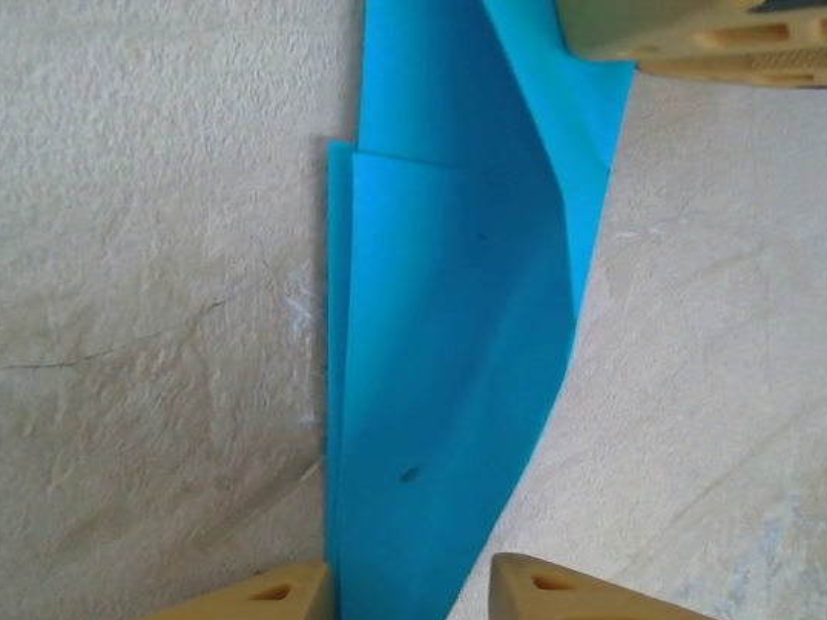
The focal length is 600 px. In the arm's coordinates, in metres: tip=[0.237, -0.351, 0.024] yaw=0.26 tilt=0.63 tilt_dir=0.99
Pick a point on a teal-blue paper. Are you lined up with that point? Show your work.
Teal-blue paper: pixel (467, 195)
Spot straight below the gripper: (393, 571)
Gap right in the picture ≈ 0.011 m
Gap up in the picture ≈ 0.061 m
Picture right, in the arm's axes = (cos(yaw), sin(yaw)) = (cos(0.26), sin(0.26)) = (0.966, 0.257)
Picture up, in the arm's axes = (-sin(yaw), cos(yaw)) = (-0.257, 0.966)
Move = gap right × picture right + gap up × picture up = 0.011 × (0.966, 0.257) + 0.061 × (-0.257, 0.966) = (-0.005, 0.062) m
Goal = tip + move = (0.237, -0.351) + (-0.005, 0.062) = (0.232, -0.289) m
Distance to move = √((-0.005)² + 0.062²) = 0.062 m
Lined up (within 0.02 m)? 0.062 ≥ 0.02, so no
